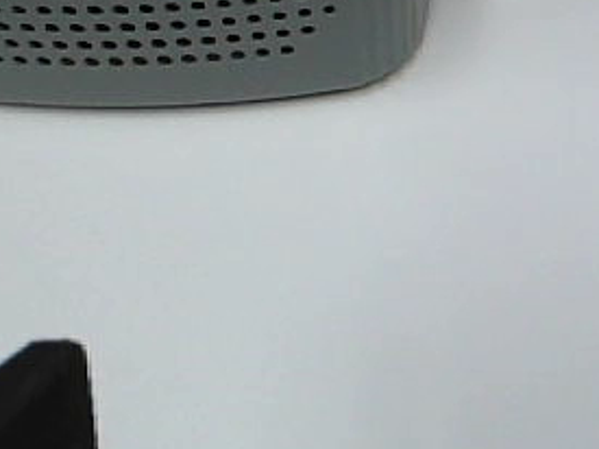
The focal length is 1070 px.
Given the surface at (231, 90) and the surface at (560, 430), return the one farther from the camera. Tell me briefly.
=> The surface at (231, 90).
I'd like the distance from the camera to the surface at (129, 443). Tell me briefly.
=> Around 15.8 in.
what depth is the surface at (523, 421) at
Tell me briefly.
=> I'd estimate 15.0 in.
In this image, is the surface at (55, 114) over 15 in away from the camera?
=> Yes
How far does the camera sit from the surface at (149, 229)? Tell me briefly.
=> Looks like 17.9 in.
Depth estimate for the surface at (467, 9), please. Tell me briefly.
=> 19.9 in.
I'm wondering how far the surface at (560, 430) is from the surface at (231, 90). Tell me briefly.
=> roughly 8.0 in
